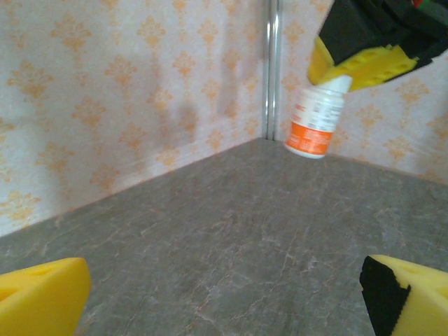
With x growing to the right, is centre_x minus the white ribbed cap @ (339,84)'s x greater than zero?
no
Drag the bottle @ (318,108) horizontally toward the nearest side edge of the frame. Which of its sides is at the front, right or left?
right
